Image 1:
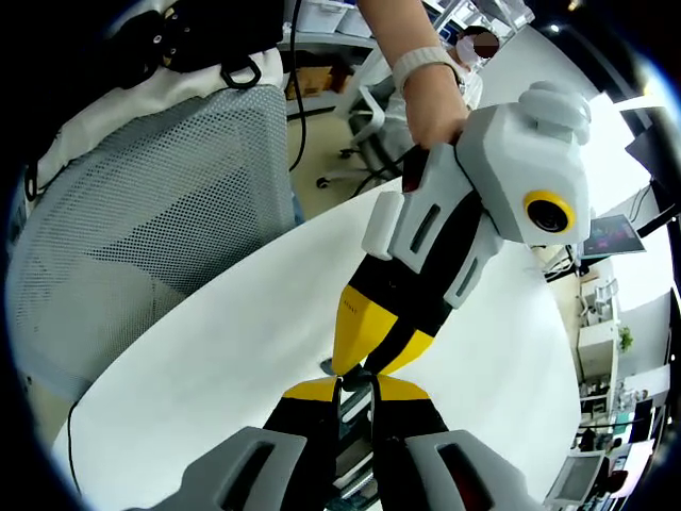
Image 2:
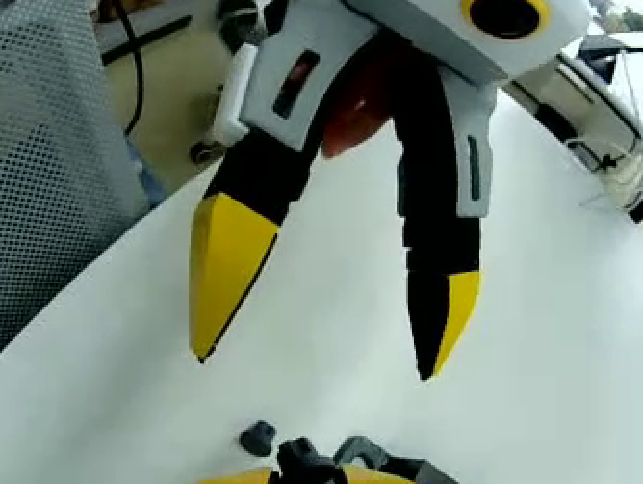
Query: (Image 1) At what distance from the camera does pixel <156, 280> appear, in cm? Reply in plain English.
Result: Roughly 18.8 cm.
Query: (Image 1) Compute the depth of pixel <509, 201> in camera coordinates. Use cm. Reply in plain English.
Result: Estimated at 9.0 cm.
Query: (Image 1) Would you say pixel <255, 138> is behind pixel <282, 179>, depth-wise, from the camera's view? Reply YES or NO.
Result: NO
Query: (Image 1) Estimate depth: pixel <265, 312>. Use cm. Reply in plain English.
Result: Somewhere near 21.5 cm.
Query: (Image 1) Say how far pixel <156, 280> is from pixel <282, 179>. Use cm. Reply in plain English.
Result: That's roughly 18.7 cm.
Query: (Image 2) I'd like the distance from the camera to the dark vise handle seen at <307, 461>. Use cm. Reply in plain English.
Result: The depth is 11.2 cm.
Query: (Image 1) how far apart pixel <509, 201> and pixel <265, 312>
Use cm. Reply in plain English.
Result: About 22.2 cm, straight-line.
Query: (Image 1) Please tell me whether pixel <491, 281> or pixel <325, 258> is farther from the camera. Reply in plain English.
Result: Pixel <491, 281> lies farther out.
